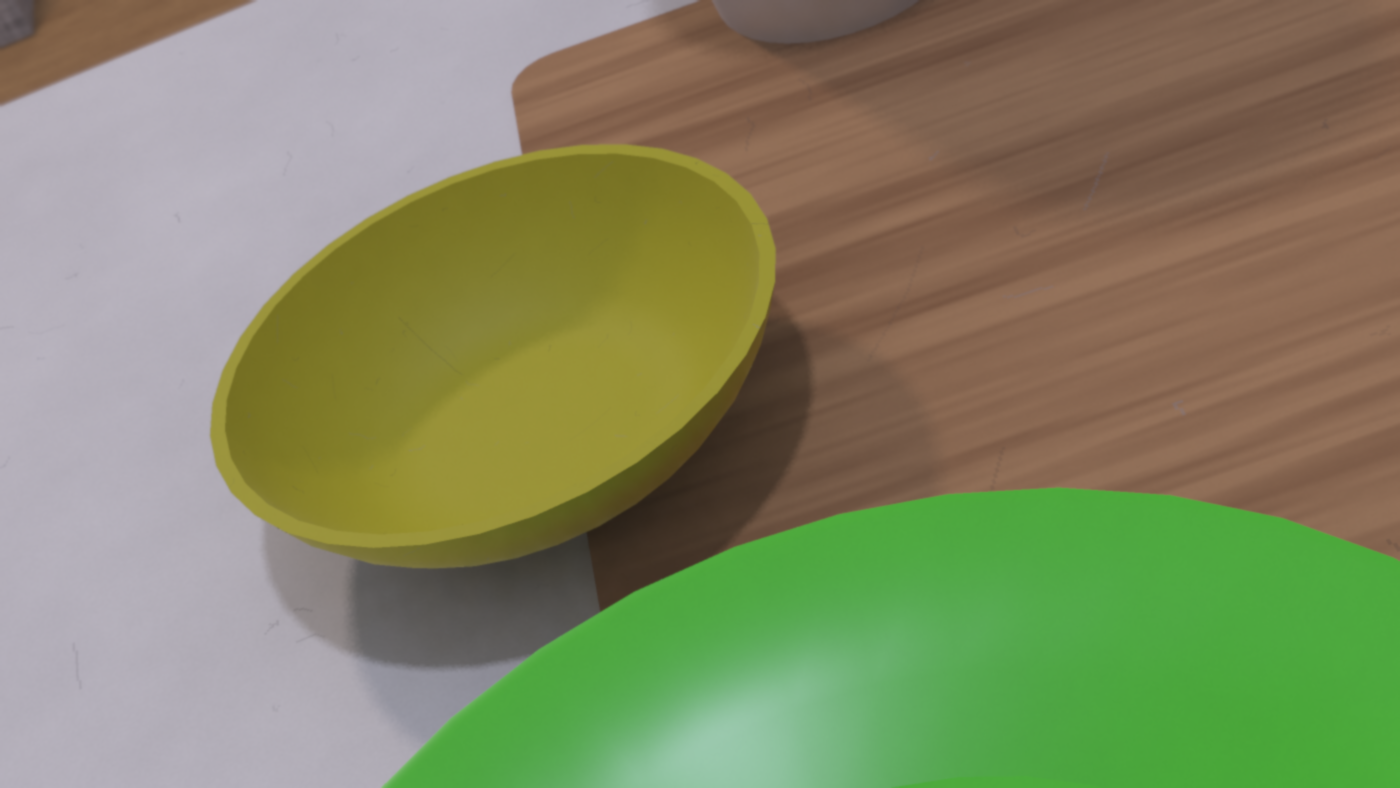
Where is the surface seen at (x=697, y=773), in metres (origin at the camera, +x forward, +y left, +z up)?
(0.326, 0.000, -0.058)

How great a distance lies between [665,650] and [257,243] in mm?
203

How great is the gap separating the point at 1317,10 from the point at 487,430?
0.190 m

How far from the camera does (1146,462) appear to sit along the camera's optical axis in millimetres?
359

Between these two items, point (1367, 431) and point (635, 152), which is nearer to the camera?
point (1367, 431)

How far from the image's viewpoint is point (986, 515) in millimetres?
334

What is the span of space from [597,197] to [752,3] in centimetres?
8.2

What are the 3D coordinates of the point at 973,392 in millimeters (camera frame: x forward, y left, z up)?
(385, -49, 0)

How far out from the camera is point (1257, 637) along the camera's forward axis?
1.006ft

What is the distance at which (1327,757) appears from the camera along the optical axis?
29.3 centimetres

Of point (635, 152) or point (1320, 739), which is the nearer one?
point (1320, 739)

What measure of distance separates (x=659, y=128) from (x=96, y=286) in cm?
14.0

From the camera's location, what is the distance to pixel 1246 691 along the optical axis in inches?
11.96

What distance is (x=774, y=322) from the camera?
41.7 centimetres

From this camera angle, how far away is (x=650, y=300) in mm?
421

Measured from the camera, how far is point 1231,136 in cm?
41.7
